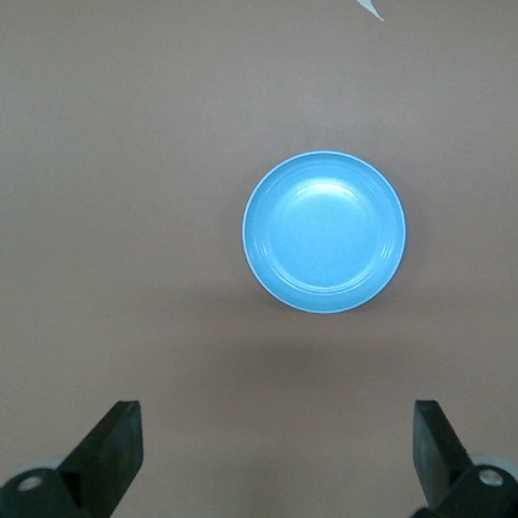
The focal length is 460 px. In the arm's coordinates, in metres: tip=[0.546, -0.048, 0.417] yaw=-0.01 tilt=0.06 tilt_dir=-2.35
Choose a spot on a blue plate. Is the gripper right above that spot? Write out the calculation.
Blue plate: pixel (325, 233)
Spot straight below the gripper: (313, 242)
Error right in the picture ≈ 0.014 m
Error up in the picture ≈ 0.012 m
Picture right, in the arm's axes = (cos(yaw), sin(yaw)) = (cos(-0.01), sin(-0.01)) = (1.000, -0.010)
Picture up, in the arm's axes = (-sin(yaw), cos(yaw)) = (0.010, 1.000)
Move = error right · picture right + error up · picture up = 0.014 · (1.000, -0.010) + 0.012 · (0.010, 1.000) = (0.014, 0.012) m
New position = tip + move = (0.546, -0.048) + (0.014, 0.012) = (0.560, -0.036) m
Distance to move = √(0.014² + 0.012²) = 0.018 m
Lined up (within 0.02 m)? 0.018 < 0.02, so yes
